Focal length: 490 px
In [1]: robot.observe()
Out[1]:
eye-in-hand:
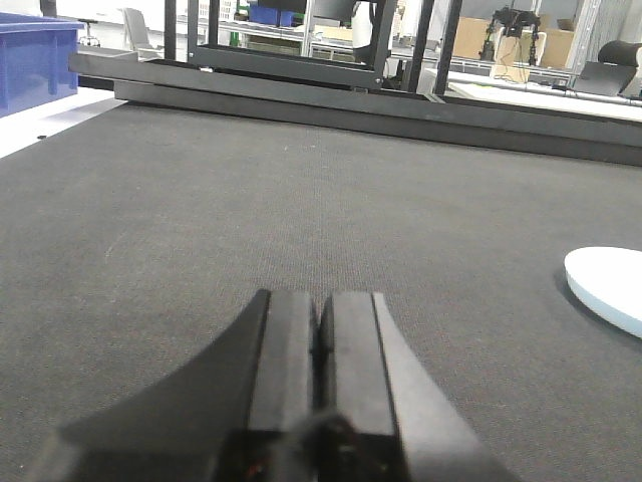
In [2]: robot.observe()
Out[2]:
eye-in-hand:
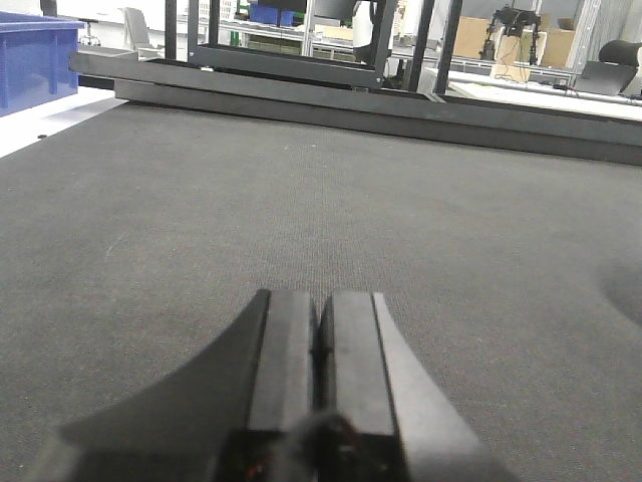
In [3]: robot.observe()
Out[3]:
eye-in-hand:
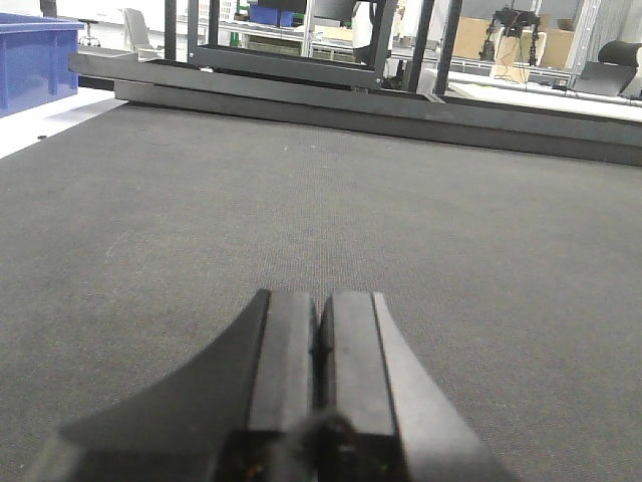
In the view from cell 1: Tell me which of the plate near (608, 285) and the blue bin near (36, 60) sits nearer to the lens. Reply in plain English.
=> The plate is closer.
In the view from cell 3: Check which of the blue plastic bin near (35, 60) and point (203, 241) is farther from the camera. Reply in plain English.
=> My answer is the blue plastic bin near (35, 60).
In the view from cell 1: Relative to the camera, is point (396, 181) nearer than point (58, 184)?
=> nope
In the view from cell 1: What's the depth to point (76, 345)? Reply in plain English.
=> Close to 313 mm.
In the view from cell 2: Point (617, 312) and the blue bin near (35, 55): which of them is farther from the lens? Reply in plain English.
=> The blue bin near (35, 55) is the farther one.
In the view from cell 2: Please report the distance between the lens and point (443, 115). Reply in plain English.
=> Somewhere near 1014 mm.
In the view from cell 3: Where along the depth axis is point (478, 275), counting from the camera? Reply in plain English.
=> That's 476 mm.
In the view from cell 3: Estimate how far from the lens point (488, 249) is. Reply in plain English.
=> It's roughly 538 mm from the lens.
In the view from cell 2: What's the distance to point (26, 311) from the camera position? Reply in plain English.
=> Estimated at 339 mm.
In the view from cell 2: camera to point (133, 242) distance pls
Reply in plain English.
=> Around 453 mm.
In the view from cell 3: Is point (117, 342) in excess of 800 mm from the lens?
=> nope
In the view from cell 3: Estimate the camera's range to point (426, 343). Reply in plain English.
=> I'd say 362 mm.
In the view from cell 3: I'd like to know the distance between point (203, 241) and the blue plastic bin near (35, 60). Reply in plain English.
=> My estimate is 732 mm.
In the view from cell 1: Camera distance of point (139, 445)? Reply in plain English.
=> 61 mm, roughly.
